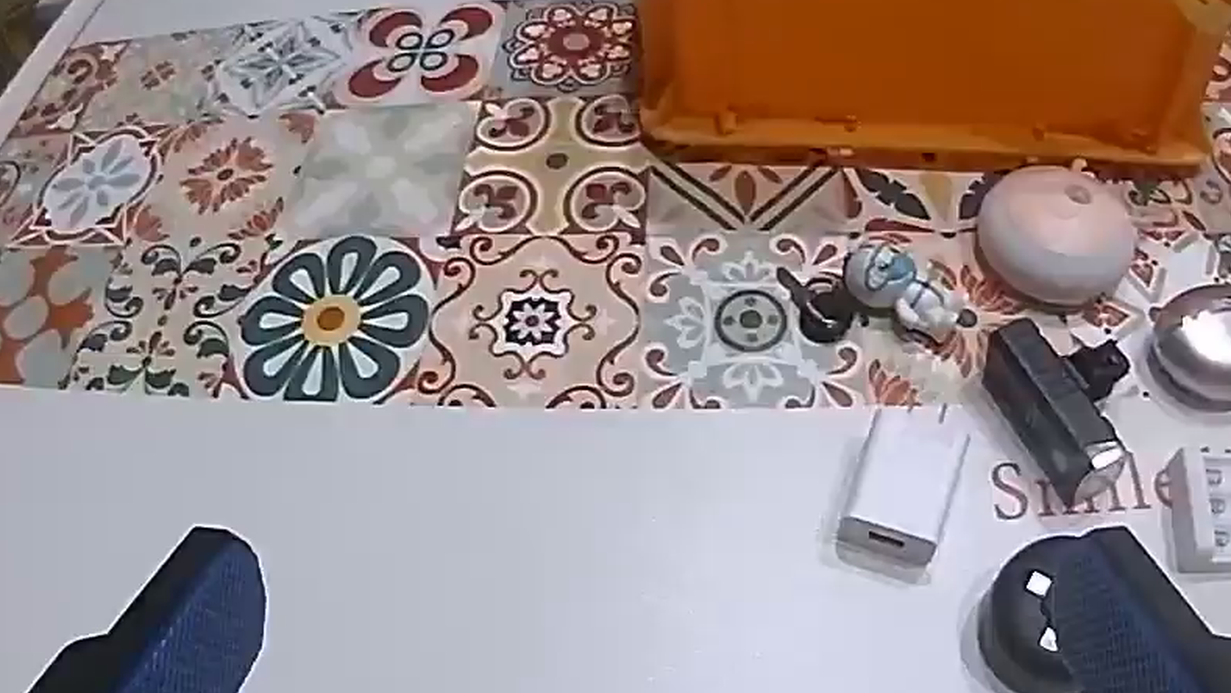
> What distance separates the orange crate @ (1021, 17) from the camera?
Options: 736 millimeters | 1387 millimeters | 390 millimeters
390 millimeters
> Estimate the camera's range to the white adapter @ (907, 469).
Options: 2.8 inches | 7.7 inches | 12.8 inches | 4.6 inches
12.8 inches
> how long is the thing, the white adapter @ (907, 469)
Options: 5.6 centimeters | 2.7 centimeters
5.6 centimeters
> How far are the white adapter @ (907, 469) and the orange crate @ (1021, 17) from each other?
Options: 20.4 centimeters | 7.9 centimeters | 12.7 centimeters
20.4 centimeters
